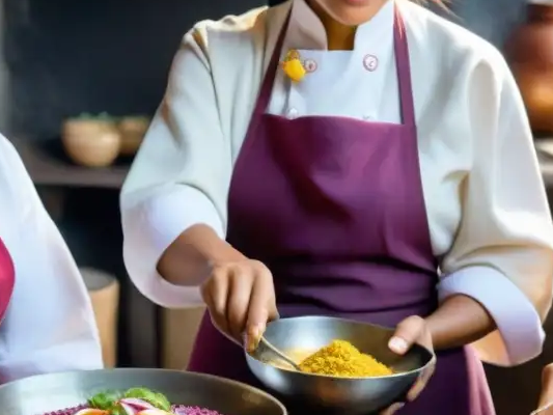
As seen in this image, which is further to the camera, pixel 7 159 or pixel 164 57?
pixel 164 57

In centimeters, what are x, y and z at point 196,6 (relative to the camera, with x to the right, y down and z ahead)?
(-27, -68, 513)

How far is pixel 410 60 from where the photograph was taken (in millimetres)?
2487

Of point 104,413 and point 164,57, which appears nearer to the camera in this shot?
point 104,413

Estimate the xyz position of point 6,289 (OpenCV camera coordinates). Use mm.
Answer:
(-416, 127, 2389)

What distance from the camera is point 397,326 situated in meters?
2.20

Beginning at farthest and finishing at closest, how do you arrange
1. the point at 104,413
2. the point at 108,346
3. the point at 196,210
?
the point at 108,346 → the point at 196,210 → the point at 104,413

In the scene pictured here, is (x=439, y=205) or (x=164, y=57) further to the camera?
(x=164, y=57)

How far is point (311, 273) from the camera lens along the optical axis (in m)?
2.48

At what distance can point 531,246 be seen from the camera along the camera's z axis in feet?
8.06

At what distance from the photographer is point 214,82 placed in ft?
8.26

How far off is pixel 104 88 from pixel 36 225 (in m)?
2.83

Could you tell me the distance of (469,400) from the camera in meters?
2.51

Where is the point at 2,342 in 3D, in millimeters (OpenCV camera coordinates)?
(-432, 214, 2446)

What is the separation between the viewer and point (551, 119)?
4697mm

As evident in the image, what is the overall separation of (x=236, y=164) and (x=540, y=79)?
234cm

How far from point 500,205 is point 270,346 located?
0.52 metres

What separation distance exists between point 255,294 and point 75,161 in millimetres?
2770

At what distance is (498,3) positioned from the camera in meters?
4.98

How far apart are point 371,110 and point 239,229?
0.97ft

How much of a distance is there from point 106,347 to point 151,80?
3.52 feet

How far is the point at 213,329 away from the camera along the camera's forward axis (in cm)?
258

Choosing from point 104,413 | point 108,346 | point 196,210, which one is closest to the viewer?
point 104,413
